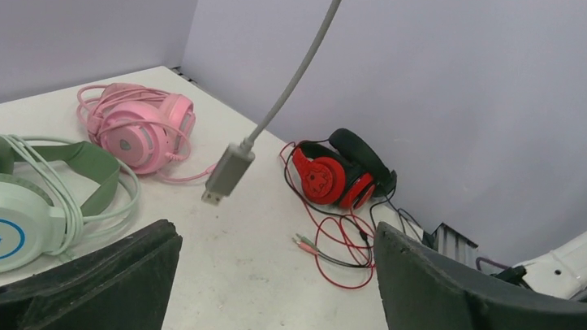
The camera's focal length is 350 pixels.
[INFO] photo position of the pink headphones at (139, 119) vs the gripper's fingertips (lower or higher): Higher.
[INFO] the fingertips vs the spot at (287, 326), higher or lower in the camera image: Higher.
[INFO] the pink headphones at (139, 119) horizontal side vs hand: Left.
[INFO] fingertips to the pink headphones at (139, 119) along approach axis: 11.1 inches.
